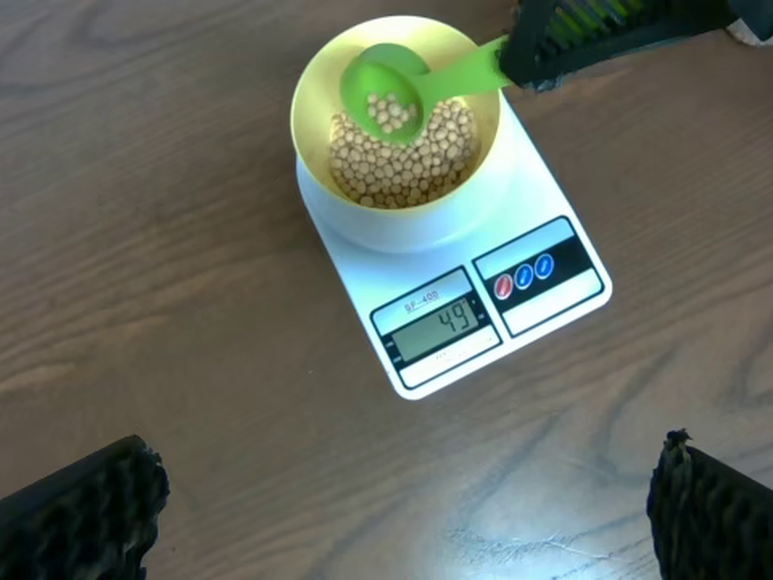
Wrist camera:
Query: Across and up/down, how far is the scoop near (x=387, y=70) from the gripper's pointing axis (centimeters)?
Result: The in-plane displacement from the gripper axis to the scoop near (x=387, y=70) amounts to 1.0 centimeters left and 5.8 centimeters up.
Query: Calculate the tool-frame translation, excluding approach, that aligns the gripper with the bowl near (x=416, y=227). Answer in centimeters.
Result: To line the gripper up with the bowl near (x=416, y=227) in its own frame, it should move 0.3 centimeters right and 3.0 centimeters down.
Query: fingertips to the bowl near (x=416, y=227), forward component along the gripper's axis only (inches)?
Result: Still 8.7 inches.
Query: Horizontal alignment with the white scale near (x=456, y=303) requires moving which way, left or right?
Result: My answer: right.
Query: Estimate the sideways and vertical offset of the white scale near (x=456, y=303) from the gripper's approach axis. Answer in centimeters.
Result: It's 2.9 centimeters right and 8.0 centimeters down in the gripper's frame.
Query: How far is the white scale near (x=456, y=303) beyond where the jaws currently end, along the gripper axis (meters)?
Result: 0.221 meters from the fingertips.
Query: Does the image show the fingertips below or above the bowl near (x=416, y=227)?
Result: In the image, the fingertips are below the bowl near (x=416, y=227).
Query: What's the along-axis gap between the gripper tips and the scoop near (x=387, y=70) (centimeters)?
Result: Approximately 18.3 centimeters.
